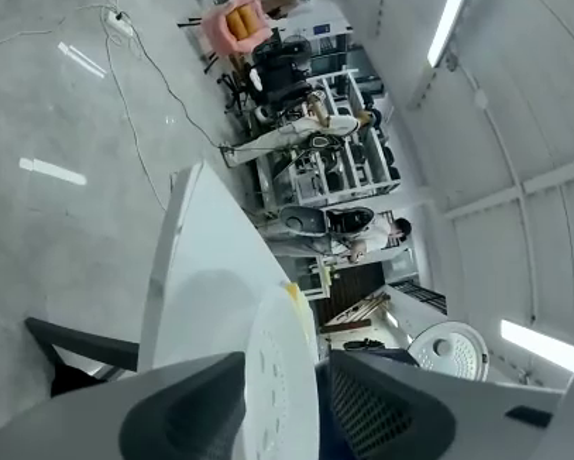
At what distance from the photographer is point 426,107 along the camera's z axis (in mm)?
2760

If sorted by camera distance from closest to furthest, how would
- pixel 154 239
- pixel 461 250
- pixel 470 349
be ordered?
pixel 470 349 < pixel 154 239 < pixel 461 250

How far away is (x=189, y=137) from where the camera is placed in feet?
5.016

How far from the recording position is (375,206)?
3053 millimetres

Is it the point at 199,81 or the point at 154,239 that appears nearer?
the point at 154,239

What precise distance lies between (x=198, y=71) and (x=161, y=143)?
1330mm

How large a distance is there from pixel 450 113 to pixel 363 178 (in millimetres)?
1509

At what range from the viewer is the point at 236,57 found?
3.047m

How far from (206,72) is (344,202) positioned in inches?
96.63

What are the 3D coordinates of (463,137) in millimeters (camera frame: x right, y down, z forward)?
(2210, -1217, 2167)

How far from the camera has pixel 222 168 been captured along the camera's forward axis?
2.036 meters

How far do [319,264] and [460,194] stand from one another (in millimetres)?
2228

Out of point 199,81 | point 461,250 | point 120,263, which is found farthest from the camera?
point 461,250

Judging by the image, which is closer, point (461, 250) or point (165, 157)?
point (165, 157)

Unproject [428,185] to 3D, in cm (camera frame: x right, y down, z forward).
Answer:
(216.2, -72.1, 294.2)

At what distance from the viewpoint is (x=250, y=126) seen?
284.3 centimetres

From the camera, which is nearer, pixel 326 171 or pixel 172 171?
pixel 172 171

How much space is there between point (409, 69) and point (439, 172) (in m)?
1.684

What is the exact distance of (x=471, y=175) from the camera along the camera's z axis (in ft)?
7.172

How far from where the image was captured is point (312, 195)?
2.865 m

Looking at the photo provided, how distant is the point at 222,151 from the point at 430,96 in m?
3.039

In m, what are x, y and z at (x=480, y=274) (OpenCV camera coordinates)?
(2.631, 0.542, 2.273)

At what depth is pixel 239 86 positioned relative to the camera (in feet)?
8.980
